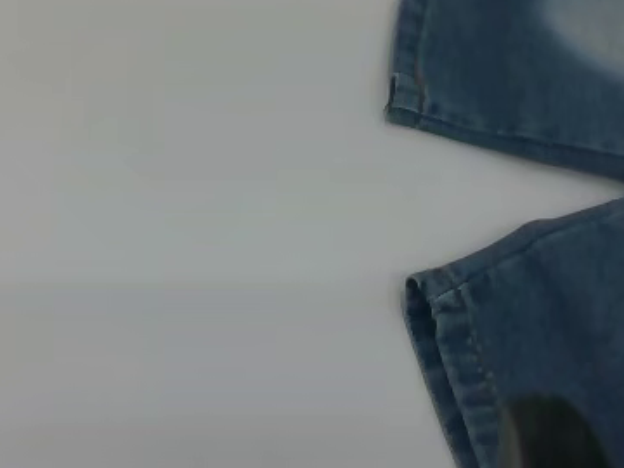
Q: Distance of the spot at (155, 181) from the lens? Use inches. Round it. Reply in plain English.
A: The estimated depth of the spot at (155, 181) from the camera is 21 inches.
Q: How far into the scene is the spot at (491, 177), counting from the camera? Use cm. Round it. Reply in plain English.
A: From where the picture was taken, the spot at (491, 177) is about 55 centimetres away.
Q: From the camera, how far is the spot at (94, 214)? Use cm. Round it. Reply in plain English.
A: The spot at (94, 214) appears at a camera distance of 52 centimetres.
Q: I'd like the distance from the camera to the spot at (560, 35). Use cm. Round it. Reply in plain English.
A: The spot at (560, 35) lies at roughly 61 centimetres from the camera.
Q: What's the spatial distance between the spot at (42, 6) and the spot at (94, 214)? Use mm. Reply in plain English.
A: Measured in 3D, the distance from the spot at (42, 6) to the spot at (94, 214) is 152 millimetres.
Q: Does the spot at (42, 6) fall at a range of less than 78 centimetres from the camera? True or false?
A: true
